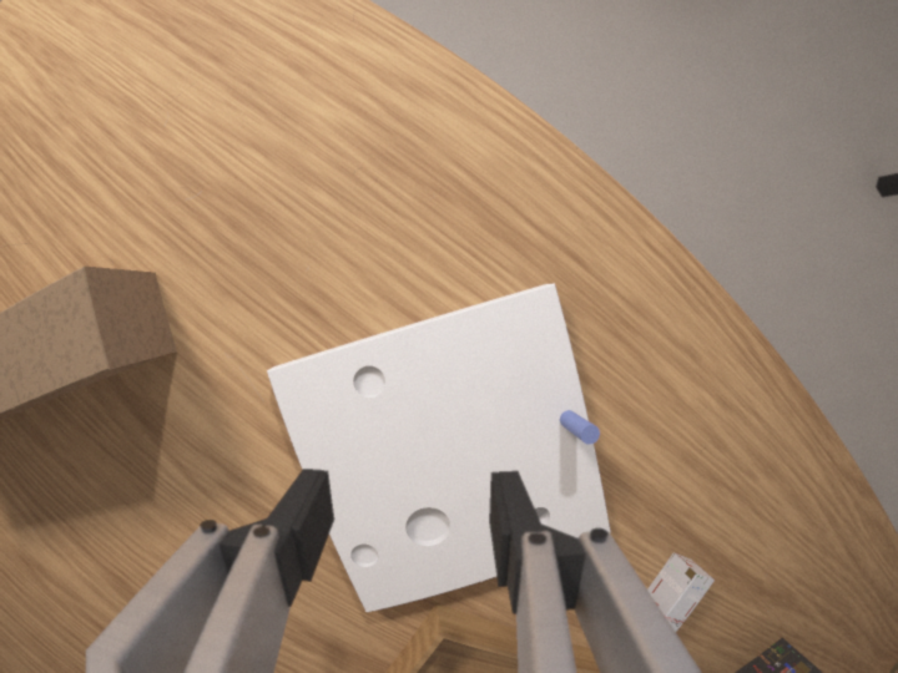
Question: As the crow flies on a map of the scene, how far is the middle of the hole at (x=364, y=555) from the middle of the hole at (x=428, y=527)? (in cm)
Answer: 4.1

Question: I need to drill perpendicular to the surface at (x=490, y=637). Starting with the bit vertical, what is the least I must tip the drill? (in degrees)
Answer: 90

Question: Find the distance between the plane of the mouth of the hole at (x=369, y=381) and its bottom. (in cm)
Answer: 0.4

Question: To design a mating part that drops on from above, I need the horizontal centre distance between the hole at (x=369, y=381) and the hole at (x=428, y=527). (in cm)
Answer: 8.8

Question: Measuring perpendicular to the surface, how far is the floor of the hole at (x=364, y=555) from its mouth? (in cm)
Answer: 0.4

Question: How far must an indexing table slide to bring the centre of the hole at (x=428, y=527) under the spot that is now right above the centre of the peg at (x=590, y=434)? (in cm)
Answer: 9.8

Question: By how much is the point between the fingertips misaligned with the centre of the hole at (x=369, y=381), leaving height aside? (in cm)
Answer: 2.7

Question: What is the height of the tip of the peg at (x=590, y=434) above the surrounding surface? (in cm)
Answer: 3.1

